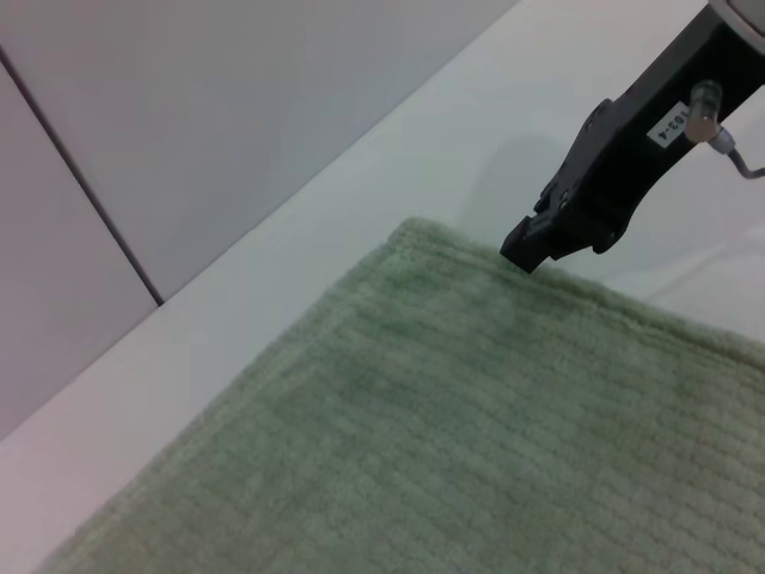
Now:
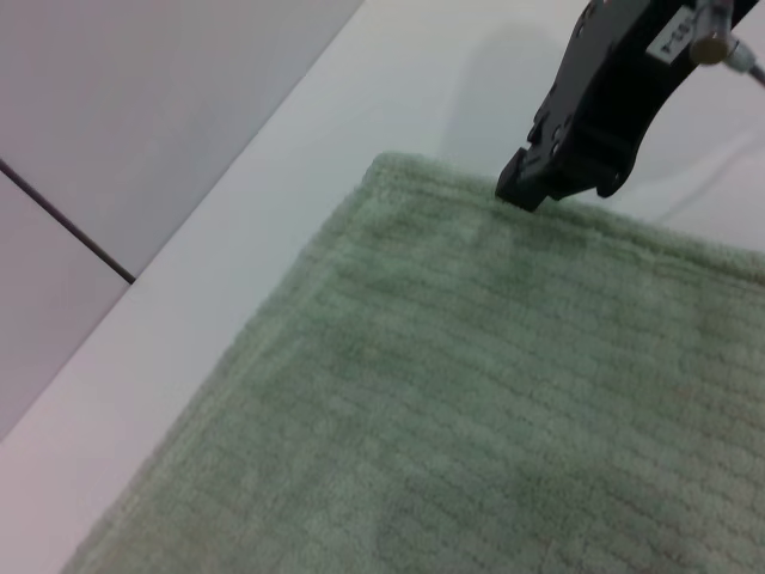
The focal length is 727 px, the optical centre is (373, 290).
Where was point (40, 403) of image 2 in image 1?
[58, 399]
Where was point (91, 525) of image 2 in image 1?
[93, 511]
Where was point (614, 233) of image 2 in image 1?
[608, 305]
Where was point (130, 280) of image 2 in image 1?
[159, 302]
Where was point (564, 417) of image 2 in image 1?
[552, 454]
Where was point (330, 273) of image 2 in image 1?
[350, 312]
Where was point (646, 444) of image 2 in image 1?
[623, 483]
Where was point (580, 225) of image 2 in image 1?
[579, 295]
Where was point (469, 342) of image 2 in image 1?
[471, 382]
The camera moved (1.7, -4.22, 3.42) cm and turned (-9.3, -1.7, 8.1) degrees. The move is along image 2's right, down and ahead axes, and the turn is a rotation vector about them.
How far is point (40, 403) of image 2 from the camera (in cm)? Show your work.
Match in image 1: (58, 399)
Lens distortion: small
Without the rotation = (58, 399) rotated by (9.3, 1.7, -8.1) degrees = (98, 320)
Parallax in y = 320 - 403 = -83 px
Pixels from centre = 320 - 290 = 30 px
Depth = (focal length * move down - pixels from centre * move ahead) / parallax = (727 * (-4.22) - 30 * 3.42) / (-83) = (-3067.94 - 102.6) / (-83) = -3170.54 / (-83) = 38.2 cm
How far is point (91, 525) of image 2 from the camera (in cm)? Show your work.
Match in image 1: (93, 511)
Lens distortion: small
Without the rotation = (93, 511) rotated by (9.3, 1.7, -8.1) degrees = (152, 419)
Parallax in y = 419 - 525 = -106 px
Pixels from centre = 419 - 290 = 129 px
Depth = (focal length * move down - pixels from centre * move ahead) / parallax = (727 * (-4.22) - 129 * 3.42) / (-106) = (-3067.94 - 441.18) / (-106) = -3509.12 / (-106) = 33.1 cm
